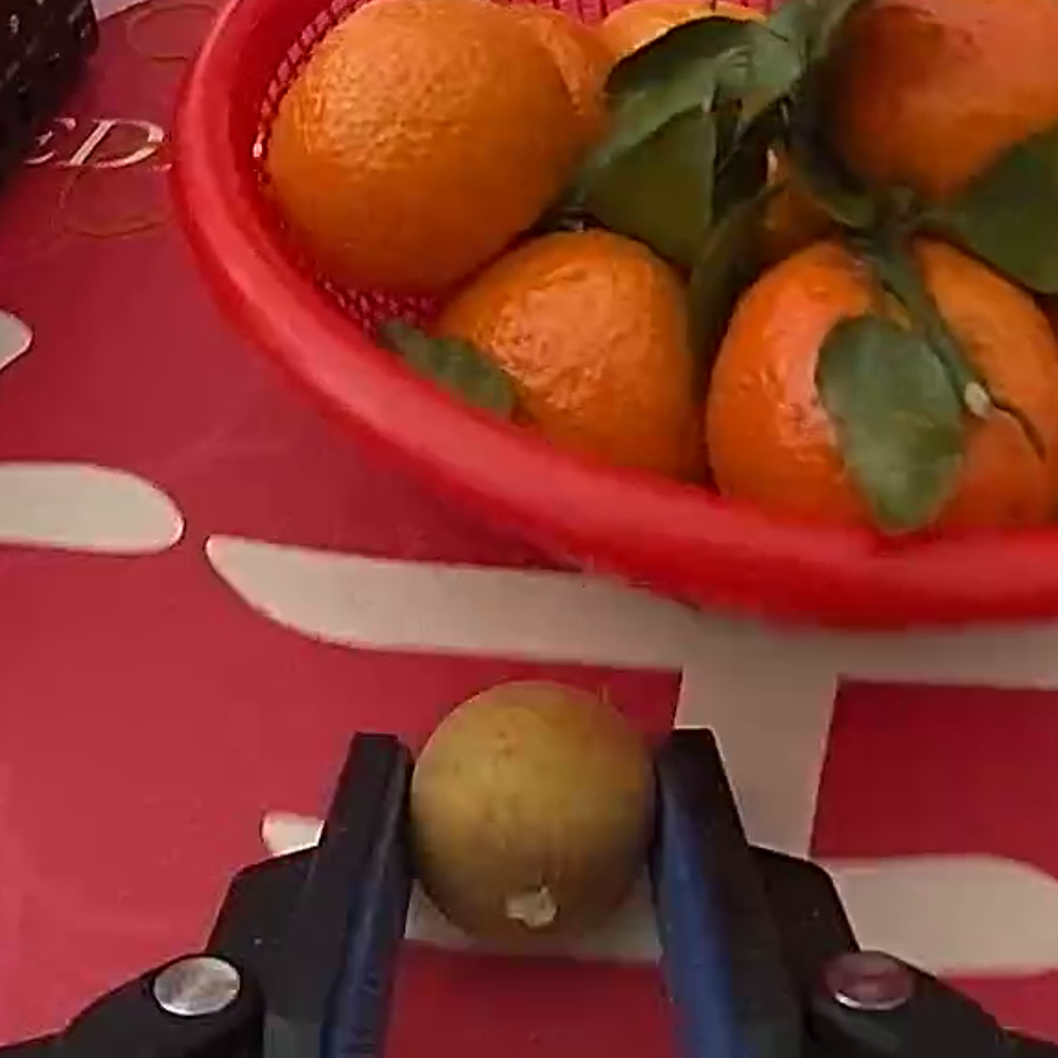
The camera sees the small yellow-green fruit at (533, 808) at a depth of 10 cm.
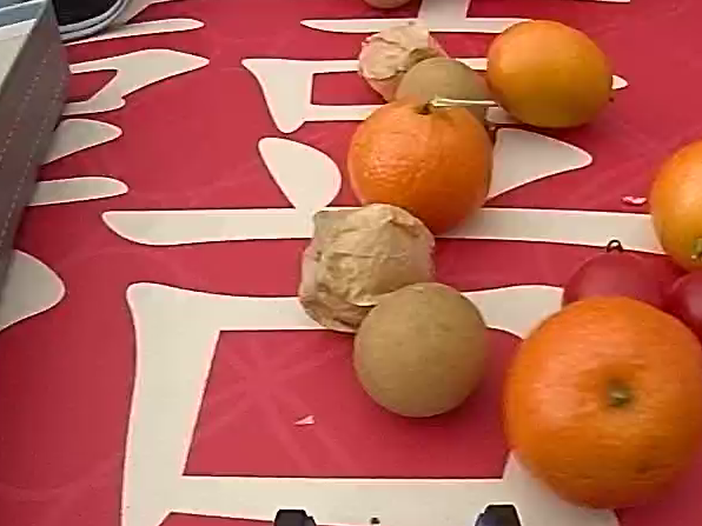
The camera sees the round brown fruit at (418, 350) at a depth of 13 cm.
